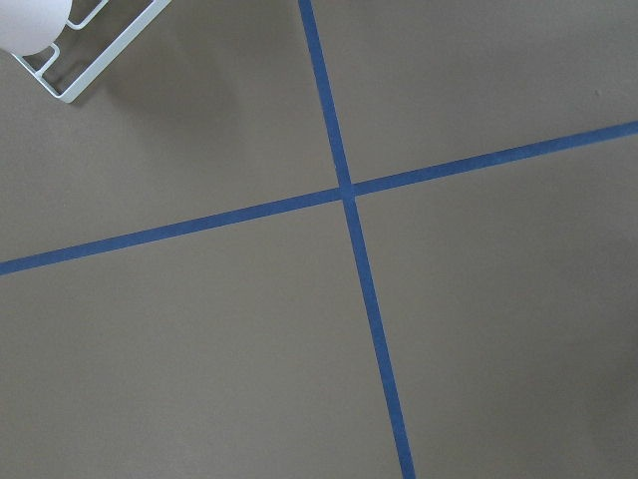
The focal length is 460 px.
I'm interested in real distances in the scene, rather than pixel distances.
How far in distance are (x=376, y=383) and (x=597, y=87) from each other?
0.287m

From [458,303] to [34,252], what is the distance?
34.3cm

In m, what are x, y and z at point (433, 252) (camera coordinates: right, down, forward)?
(0.089, 0.008, 0.363)

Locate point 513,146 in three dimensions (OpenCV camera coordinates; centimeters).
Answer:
(15.1, -7.4, 36.0)

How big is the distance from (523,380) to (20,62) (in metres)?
0.474

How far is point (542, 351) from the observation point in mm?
359

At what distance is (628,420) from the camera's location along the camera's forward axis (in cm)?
35.6

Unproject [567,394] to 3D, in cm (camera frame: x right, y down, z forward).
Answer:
(19.2, 11.8, 35.8)

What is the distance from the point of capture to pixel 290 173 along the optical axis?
1.207ft

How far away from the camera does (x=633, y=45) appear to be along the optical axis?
35.6 cm

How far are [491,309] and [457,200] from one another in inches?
3.53

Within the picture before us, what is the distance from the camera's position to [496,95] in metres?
0.361

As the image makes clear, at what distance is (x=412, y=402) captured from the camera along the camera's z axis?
0.364 meters

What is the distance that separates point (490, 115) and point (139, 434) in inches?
14.85

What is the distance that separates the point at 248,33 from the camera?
14.53 inches

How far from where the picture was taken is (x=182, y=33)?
37.1cm

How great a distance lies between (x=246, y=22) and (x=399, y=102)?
0.137m

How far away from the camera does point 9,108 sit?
378mm
